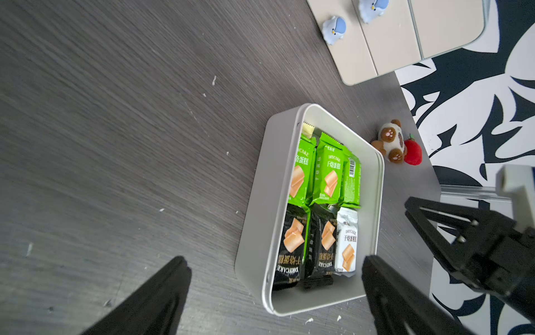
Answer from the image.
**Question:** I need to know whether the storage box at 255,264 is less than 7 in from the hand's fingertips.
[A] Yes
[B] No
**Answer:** A

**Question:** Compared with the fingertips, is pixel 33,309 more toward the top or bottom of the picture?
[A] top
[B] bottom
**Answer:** B

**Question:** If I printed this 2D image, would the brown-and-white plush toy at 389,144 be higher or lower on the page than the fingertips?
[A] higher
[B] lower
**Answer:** A

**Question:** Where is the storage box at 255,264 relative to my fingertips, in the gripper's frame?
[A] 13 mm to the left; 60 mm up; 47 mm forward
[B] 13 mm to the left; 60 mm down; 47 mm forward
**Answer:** B

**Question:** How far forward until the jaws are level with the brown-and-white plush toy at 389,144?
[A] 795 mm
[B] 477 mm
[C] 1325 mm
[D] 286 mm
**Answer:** D

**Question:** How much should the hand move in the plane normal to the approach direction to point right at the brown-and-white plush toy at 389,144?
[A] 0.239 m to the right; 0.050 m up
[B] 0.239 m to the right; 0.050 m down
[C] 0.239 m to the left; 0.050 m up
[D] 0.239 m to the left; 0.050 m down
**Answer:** B

